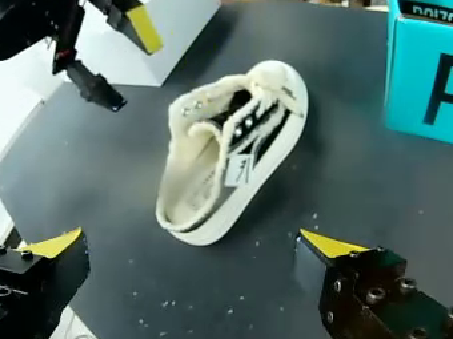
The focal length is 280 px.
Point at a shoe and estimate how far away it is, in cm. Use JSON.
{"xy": [235, 128], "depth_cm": 26.9}
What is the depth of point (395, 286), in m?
0.053
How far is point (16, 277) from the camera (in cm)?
6.3
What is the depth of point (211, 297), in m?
0.262
